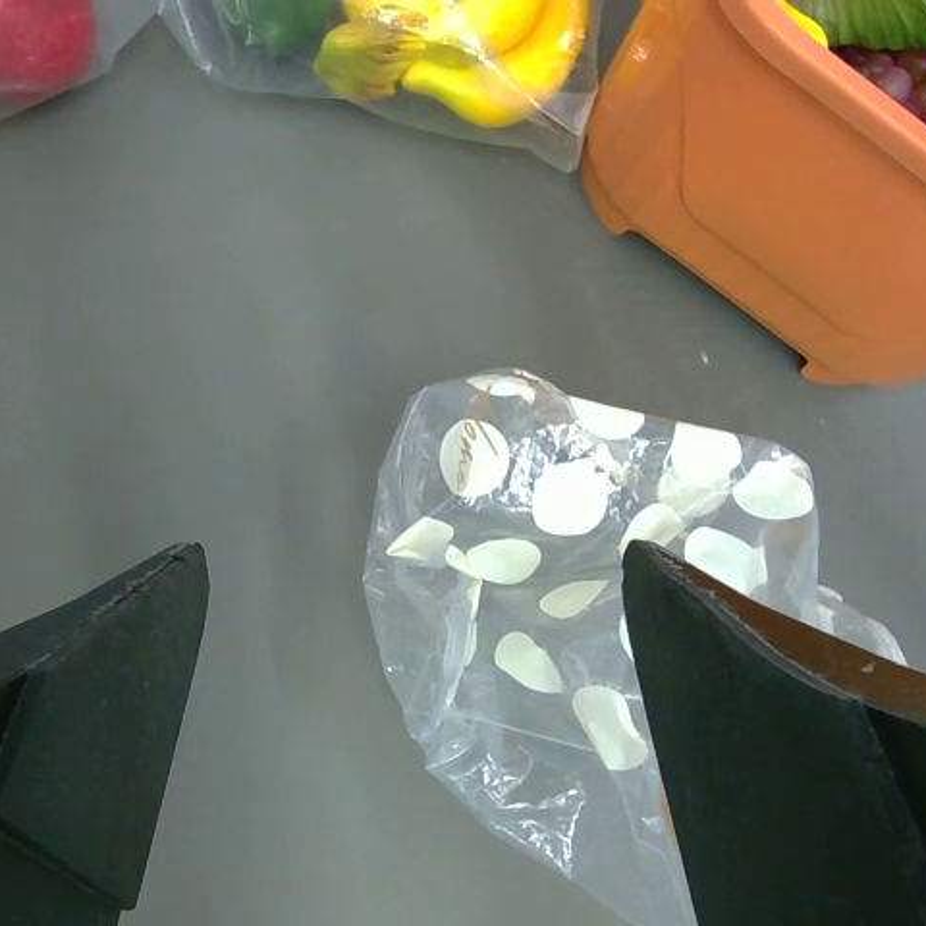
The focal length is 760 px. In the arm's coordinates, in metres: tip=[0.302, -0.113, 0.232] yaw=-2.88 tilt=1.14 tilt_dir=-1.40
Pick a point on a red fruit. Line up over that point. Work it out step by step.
Red fruit: pixel (26, 49)
Spot straight below the gripper: (327, 619)
Error right in the image ≈ -0.147 m
Error up in the image ≈ 0.245 m
Image right, in the arm's axes = (cos(yaw), sin(yaw)) = (cos(-2.88), sin(-2.88)) = (-0.966, -0.259)
Image up, in the arm's axes = (-sin(yaw), cos(yaw)) = (0.259, -0.966)
Move = error right × image right + error up × image up = -0.147 × (-0.966, -0.259) + 0.245 × (0.259, -0.966) = (0.205, -0.199) m
Target = tip + move = (0.302, -0.113) + (0.205, -0.199) = (0.507, -0.312) m
Distance to move = √(0.205² + (-0.199)²) = 0.286 m
Lined up before the move (within 0.02 m)? 0.286 ≥ 0.02, so no
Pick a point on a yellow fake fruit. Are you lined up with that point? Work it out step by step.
Yellow fake fruit: pixel (494, 95)
Spot straight below the gripper: (327, 619)
Error right in the image ≈ 0.072 m
Error up in the image ≈ 0.252 m
Image right, in the arm's axes = (cos(yaw), sin(yaw)) = (cos(-2.88), sin(-2.88)) = (-0.966, -0.259)
Image up, in the arm's axes = (-sin(yaw), cos(yaw)) = (0.259, -0.966)
Move = error right × image right + error up × image up = 0.072 × (-0.966, -0.259) + 0.252 × (0.259, -0.966) = (-0.004, -0.262) m
Target = tip + move = (0.302, -0.113) + (-0.004, -0.262) = (0.298, -0.375) m
Distance to move = √((-0.004)² + (-0.262)²) = 0.262 m
Lined up (within 0.02 m)? 0.262 ≥ 0.02, so no
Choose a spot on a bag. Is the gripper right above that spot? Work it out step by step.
Bag: pixel (516, 492)
Spot straight below the gripper: (327, 619)
Error right in the image ≈ 0.057 m
Error up in the image ≈ 0.039 m
Image right, in the arm's axes = (cos(yaw), sin(yaw)) = (cos(-2.88), sin(-2.88)) = (-0.966, -0.259)
Image up, in the arm's axes = (-sin(yaw), cos(yaw)) = (0.259, -0.966)
Move = error right × image right + error up × image up = 0.057 × (-0.966, -0.259) + 0.039 × (0.259, -0.966) = (-0.045, -0.052) m
Target = tip + move = (0.302, -0.113) + (-0.045, -0.052) = (0.257, -0.165) m
Distance to move = √((-0.045)² + (-0.052)²) = 0.069 m
Lined up (within 0.02 m)? 0.069 ≥ 0.02, so no
